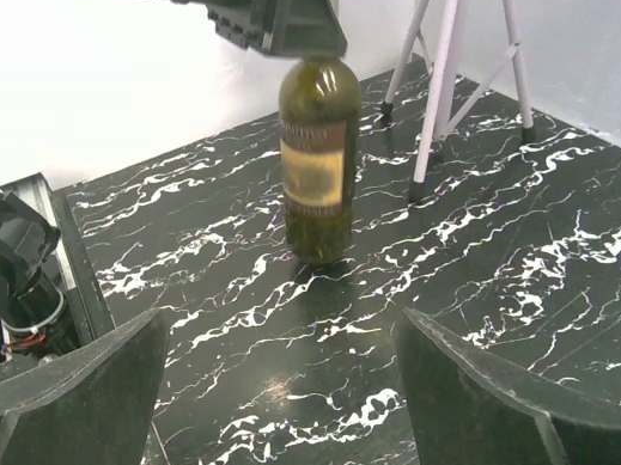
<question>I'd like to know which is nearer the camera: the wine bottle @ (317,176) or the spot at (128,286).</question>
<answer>the wine bottle @ (317,176)</answer>
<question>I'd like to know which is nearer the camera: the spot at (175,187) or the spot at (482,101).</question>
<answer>the spot at (175,187)</answer>
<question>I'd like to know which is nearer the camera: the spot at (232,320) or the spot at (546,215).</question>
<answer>the spot at (232,320)</answer>
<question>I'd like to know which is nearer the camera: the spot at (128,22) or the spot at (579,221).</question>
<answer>the spot at (579,221)</answer>
